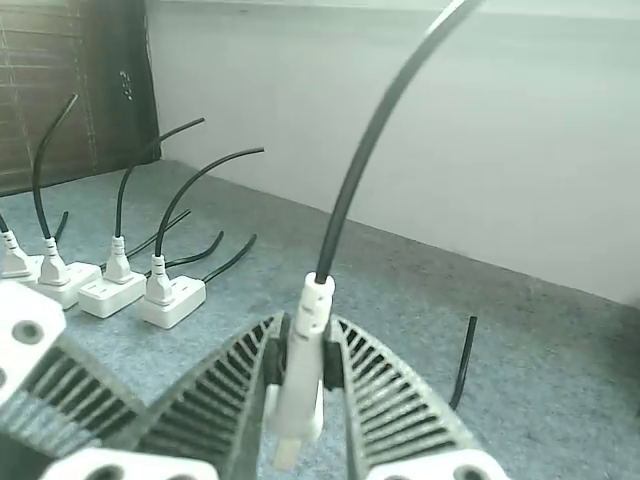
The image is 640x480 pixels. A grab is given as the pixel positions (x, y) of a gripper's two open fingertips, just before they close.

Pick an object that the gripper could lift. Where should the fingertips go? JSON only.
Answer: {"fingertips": [[448, 348], [484, 359]]}

